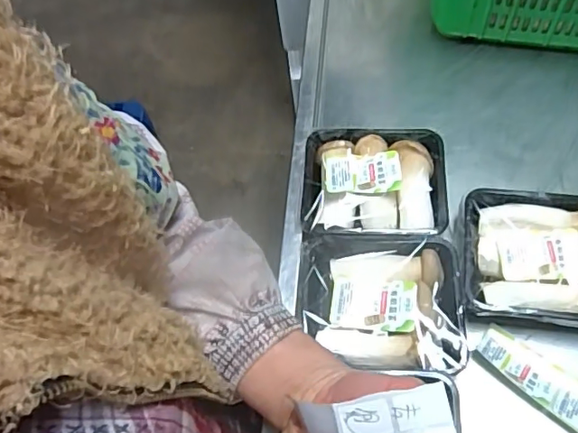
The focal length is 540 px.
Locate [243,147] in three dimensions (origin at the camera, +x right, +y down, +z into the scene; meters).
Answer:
(-0.169, -0.259, 2.035)

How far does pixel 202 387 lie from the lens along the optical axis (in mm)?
286

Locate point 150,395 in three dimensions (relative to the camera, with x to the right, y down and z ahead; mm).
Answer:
(-62, 80, 245)

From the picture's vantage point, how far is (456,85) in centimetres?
72.5

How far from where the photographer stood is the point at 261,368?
0.35 meters

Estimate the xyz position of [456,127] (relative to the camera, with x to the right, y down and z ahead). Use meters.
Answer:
(0.215, -0.114, 0.677)

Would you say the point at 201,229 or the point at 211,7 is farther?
the point at 211,7

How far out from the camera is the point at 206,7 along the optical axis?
2.15 meters

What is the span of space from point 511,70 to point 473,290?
1.247 ft

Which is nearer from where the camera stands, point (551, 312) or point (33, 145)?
point (33, 145)

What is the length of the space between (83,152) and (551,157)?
581mm

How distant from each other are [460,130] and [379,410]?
48.8 centimetres

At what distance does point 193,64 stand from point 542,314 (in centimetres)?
188.7

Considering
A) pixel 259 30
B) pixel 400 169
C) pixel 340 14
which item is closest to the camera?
pixel 400 169

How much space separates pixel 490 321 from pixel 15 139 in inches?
18.68

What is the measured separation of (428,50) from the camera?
0.77 meters

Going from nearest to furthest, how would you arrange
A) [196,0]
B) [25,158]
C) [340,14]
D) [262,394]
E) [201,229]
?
1. [25,158]
2. [262,394]
3. [201,229]
4. [340,14]
5. [196,0]

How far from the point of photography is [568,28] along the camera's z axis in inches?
27.12

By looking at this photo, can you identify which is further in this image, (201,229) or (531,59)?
(531,59)

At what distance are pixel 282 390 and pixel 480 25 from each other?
1.947ft

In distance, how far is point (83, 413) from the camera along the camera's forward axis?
221 mm

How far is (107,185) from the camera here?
233 millimetres

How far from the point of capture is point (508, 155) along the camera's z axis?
648 millimetres
